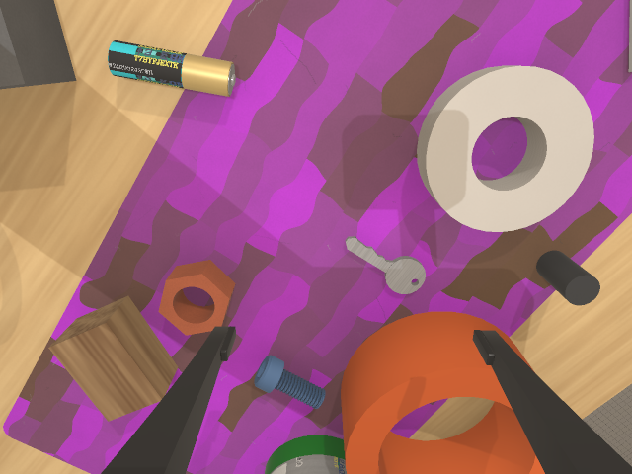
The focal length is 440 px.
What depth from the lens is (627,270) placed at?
23.0 centimetres

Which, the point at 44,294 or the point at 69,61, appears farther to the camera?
the point at 44,294

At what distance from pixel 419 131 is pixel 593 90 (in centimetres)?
7.9

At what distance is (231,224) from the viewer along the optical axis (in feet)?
0.728

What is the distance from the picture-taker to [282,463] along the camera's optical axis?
0.851ft

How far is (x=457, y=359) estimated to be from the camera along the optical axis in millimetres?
200

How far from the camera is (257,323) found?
243mm

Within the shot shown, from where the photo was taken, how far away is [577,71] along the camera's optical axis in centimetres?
19.5

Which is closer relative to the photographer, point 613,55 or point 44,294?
point 613,55

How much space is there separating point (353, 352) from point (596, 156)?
0.158 meters

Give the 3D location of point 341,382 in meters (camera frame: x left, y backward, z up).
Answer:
(-0.015, -0.257, -0.085)

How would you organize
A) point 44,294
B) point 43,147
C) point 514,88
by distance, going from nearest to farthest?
point 514,88
point 43,147
point 44,294

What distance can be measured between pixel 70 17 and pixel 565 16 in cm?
21.1

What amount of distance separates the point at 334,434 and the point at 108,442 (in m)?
0.141

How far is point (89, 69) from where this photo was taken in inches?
7.72

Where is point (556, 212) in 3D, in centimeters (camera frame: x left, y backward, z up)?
(-11.9, -21.9, 1.2)

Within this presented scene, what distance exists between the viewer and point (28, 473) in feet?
0.935
